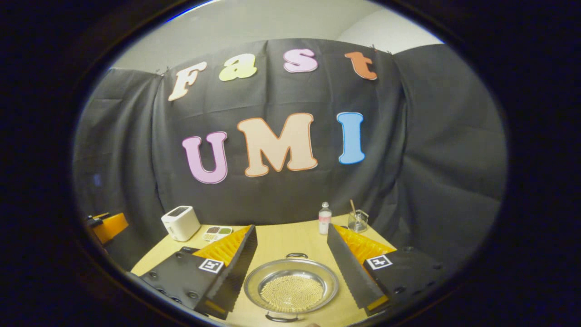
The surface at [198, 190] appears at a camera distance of 67 cm.
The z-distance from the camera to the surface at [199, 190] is 67 cm.
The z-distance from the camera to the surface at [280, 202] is 77 cm.
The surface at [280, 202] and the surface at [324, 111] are 60 cm apart.
